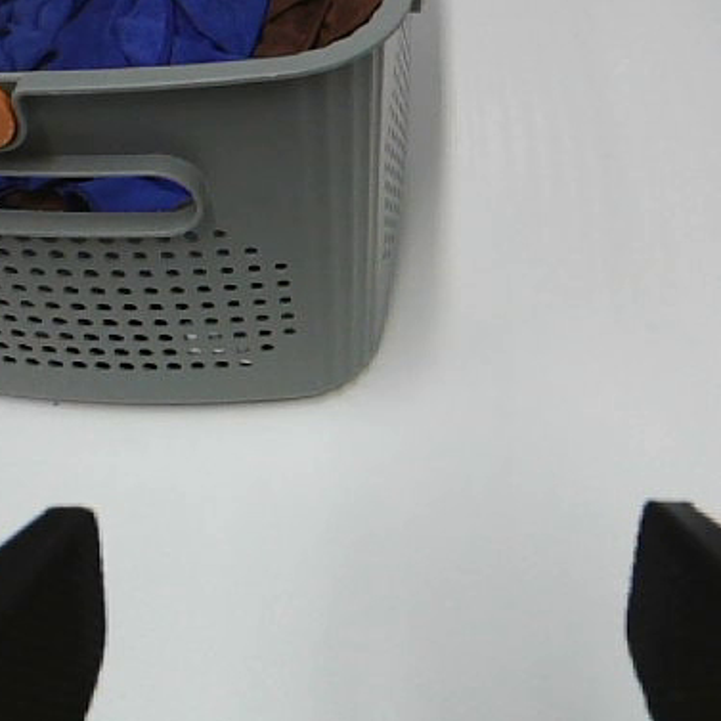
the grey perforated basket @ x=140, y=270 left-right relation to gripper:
left
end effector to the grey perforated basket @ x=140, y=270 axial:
24.0 centimeters
